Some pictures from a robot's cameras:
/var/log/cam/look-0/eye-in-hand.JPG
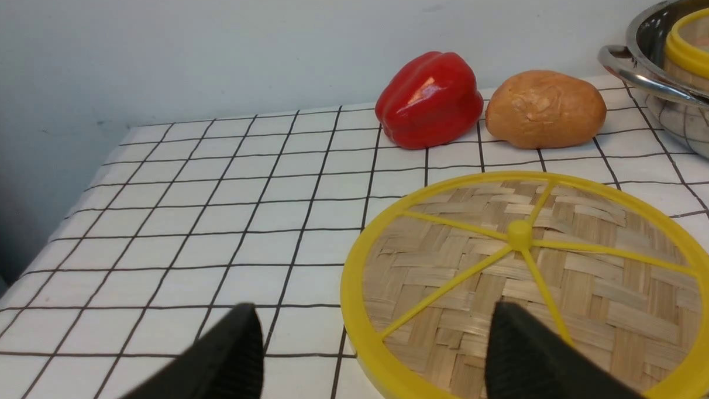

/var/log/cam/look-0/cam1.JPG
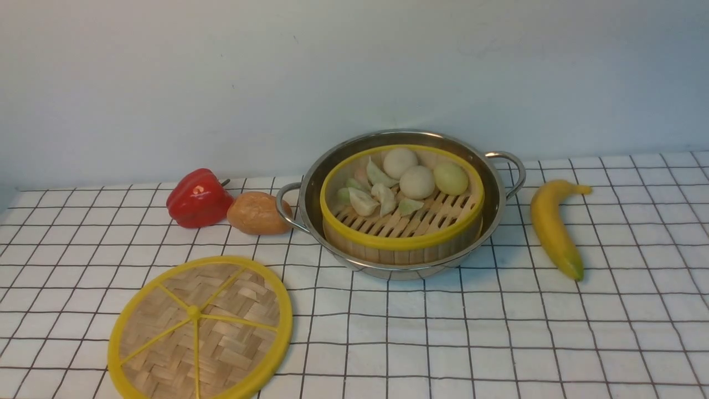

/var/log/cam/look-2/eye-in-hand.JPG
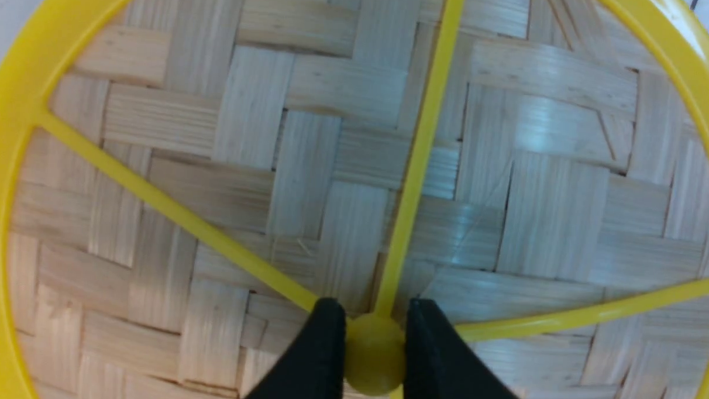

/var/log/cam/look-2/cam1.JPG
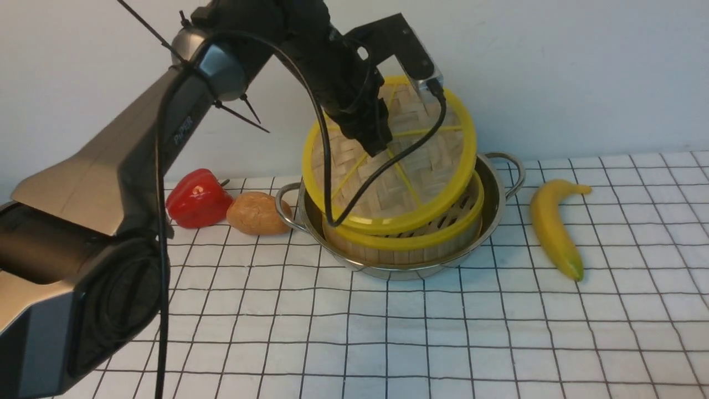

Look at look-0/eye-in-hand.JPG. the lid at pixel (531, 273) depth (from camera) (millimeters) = 285
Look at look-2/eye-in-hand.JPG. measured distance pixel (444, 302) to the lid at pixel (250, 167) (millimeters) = 54
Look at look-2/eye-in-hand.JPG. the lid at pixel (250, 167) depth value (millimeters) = 124
